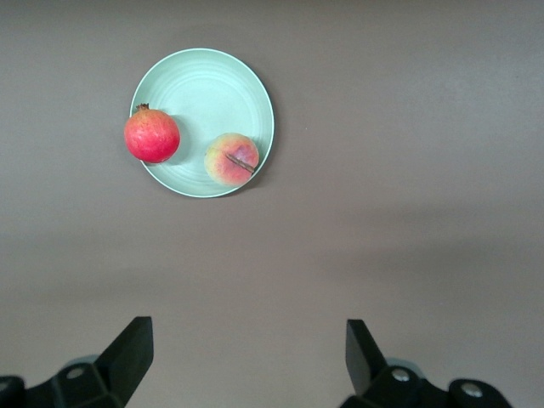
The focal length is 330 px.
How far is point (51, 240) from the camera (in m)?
0.577
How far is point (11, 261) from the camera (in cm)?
58.6
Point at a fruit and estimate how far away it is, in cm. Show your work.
Location: (151, 137)
Endpoints: (128, 121), (176, 150)
Size in pixels = √((176 − 128)² + (150 − 121)²) = 56 px
Actual size ≈ 7.7 cm
Distance from the camera = focal length × actual size / size in pixels = 330 × 7.7 / 56 = 45.4 cm
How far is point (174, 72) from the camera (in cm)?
51.3
